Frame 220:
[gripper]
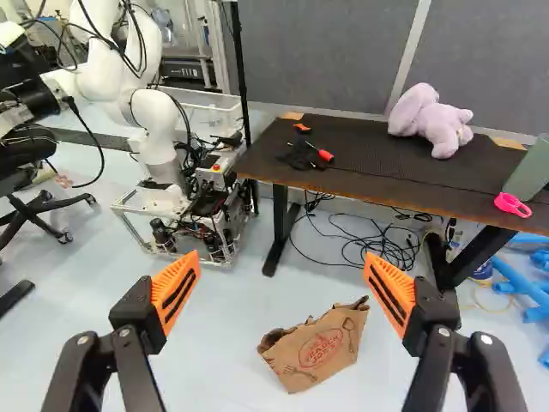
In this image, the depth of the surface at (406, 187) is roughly 60.7 centimeters.
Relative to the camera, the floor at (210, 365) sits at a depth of 81.9 centimeters.
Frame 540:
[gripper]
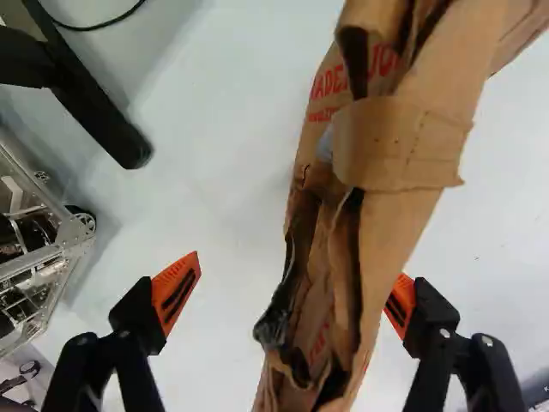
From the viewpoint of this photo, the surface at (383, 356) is 45.4 centimeters away.
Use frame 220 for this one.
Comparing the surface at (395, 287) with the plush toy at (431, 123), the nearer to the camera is the surface at (395, 287).
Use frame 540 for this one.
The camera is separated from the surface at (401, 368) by 45.2 centimeters.
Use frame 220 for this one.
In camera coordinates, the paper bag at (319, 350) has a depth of 71.0 centimeters.
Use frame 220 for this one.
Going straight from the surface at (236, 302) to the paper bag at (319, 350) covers 46.1 centimeters.
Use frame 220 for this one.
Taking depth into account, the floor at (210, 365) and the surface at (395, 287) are 95.8 centimeters apart.
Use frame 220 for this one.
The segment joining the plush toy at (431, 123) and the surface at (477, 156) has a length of 22.1 centimeters.
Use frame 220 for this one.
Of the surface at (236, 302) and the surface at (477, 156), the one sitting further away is the surface at (236, 302).
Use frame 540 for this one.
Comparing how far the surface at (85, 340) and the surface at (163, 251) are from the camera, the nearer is the surface at (85, 340).
